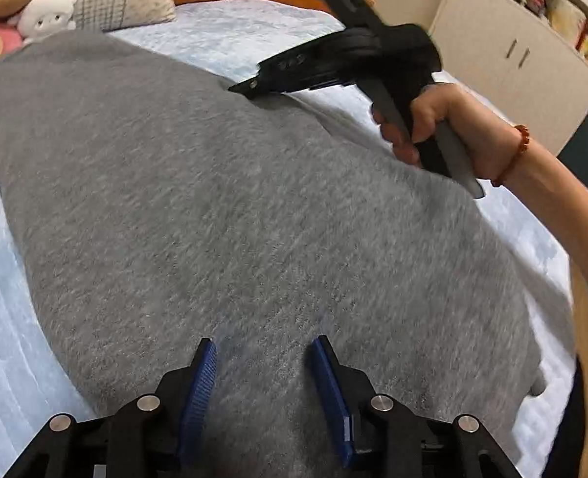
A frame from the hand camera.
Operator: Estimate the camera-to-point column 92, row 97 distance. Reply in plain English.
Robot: The camera is 17.9 cm from point column 92, row 97.
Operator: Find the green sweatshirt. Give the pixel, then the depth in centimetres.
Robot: I don't see a green sweatshirt.
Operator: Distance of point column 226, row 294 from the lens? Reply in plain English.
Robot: About 11.8 cm from the camera.
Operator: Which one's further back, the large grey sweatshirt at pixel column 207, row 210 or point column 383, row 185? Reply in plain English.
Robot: Point column 383, row 185 is more distant.
